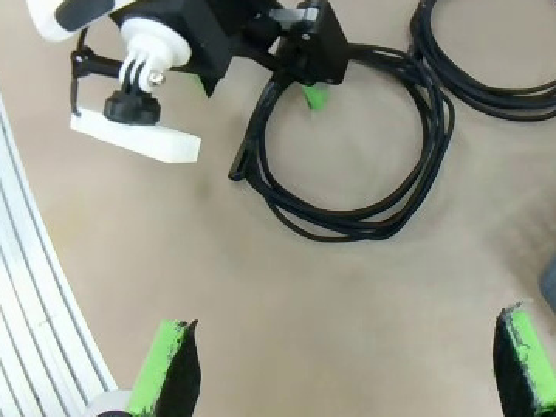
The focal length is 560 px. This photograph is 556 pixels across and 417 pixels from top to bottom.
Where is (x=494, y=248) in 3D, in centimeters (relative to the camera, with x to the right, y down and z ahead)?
(15.8, 3.1, 39.0)

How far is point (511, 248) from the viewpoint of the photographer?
1.271ft

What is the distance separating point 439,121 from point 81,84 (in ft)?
1.12

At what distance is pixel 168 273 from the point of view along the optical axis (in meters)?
0.44

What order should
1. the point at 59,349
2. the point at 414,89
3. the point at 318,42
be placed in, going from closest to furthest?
the point at 318,42 → the point at 414,89 → the point at 59,349

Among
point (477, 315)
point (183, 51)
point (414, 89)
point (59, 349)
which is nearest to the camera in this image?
point (183, 51)

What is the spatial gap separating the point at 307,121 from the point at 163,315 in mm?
194

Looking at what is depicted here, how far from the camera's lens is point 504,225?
394 millimetres

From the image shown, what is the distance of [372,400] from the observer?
37.5 cm

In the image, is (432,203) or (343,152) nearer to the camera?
(432,203)

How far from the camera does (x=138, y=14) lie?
0.27m

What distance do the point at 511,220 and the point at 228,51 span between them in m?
0.24

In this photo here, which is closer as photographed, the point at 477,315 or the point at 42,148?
the point at 477,315

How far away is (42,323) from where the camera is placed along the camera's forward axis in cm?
60.2

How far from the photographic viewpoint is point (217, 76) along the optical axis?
1.026 ft

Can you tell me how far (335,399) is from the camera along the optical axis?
1.252 ft

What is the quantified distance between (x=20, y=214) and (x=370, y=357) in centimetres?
47.9

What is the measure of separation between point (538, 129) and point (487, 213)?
8.5 centimetres

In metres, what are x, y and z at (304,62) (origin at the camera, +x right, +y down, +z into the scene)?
(0.016, -0.093, 0.351)

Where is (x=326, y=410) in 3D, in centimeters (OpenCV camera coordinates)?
(3.2, 14.3, 38.1)

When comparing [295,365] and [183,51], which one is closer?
[183,51]

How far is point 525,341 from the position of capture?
11.3 centimetres

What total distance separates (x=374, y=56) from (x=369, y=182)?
10.7 centimetres
